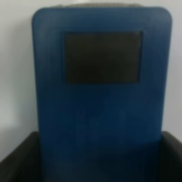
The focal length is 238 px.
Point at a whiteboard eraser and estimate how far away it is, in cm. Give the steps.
Position in the image: (102, 102)
Opposite edges: (36, 97), (164, 97)
Apparent size = 164 − 36 = 128 px
Physical size ≈ 5.2 cm
Distance = focal length × physical size / apparent size = 238 × 5.2 / 128 = 9.7 cm
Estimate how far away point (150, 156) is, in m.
0.10
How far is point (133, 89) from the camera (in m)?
0.10
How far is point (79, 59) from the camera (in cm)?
9.3
